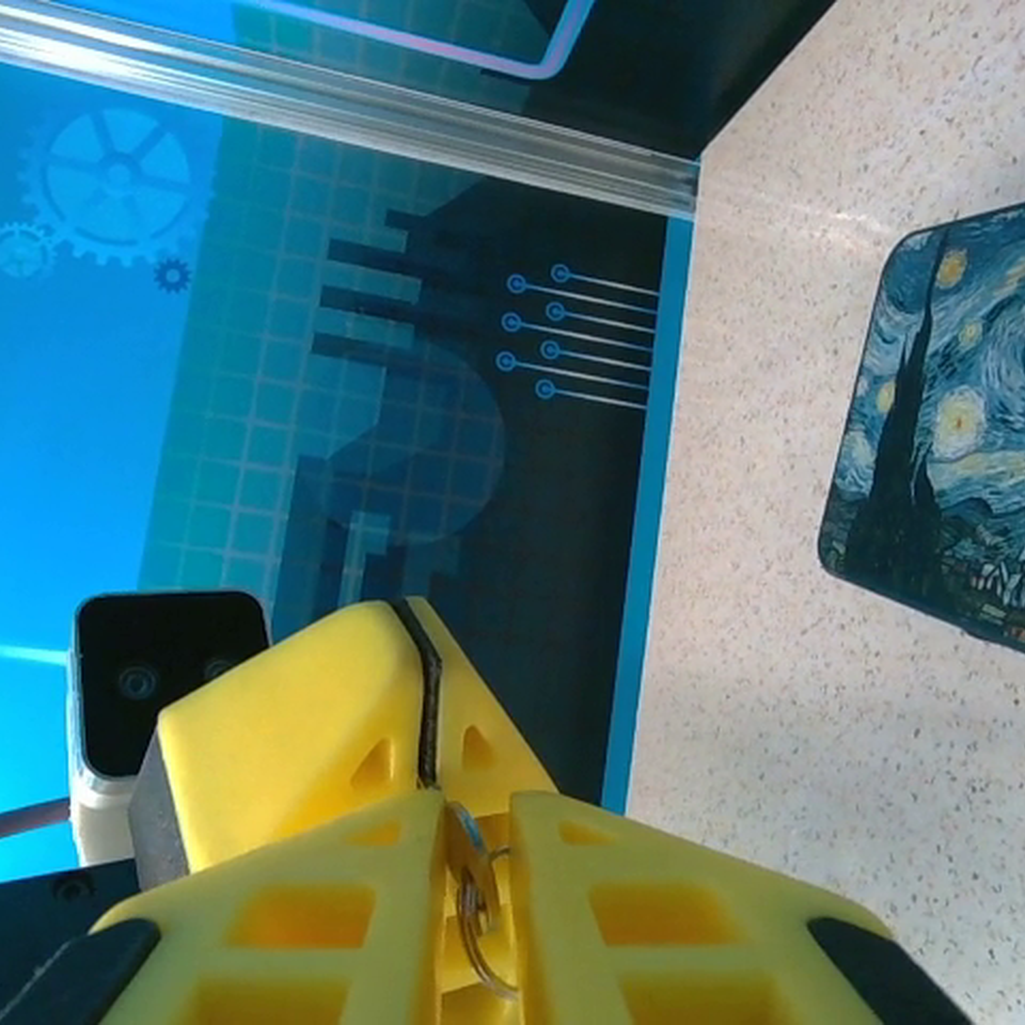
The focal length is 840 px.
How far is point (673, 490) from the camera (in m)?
0.66
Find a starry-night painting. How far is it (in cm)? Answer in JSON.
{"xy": [985, 502], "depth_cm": 24.7}
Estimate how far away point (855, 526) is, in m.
0.31
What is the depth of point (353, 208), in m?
0.74
